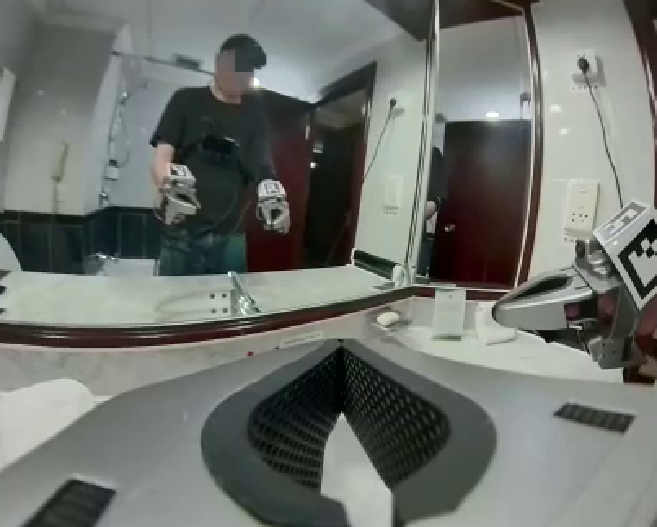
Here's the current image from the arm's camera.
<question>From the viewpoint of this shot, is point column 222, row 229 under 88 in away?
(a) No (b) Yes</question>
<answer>b</answer>
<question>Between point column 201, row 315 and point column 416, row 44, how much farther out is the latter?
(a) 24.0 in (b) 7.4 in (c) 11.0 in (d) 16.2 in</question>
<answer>b</answer>
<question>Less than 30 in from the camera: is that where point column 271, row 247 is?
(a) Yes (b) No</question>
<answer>b</answer>
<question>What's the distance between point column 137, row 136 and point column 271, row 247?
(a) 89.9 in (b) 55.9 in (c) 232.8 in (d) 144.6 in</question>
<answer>b</answer>
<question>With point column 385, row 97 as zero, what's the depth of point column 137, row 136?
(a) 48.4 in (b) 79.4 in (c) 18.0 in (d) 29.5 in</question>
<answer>c</answer>
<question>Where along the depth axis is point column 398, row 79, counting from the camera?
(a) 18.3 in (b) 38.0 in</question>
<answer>b</answer>
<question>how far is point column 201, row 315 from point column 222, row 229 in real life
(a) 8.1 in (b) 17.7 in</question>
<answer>b</answer>
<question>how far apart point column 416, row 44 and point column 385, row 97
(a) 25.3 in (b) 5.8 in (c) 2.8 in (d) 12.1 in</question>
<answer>d</answer>
